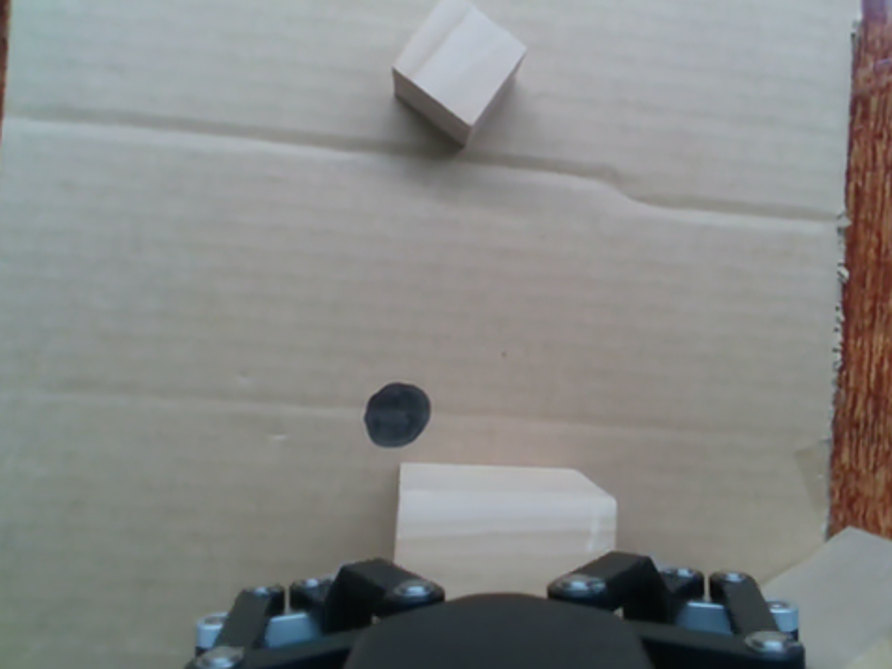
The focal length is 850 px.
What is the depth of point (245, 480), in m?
0.280
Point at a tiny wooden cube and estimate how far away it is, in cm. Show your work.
Pixel: (457, 64)
Edges: (413, 36), (499, 99)
Span in the image = √((499 - 413)² + (99 - 36)²) = 107 px
Real span ≈ 3.2 cm
Depth = focal length · real span / span in the image = 850 · 3.2 / 107 = 25.4 cm
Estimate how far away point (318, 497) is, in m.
0.282
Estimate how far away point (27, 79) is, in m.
0.276
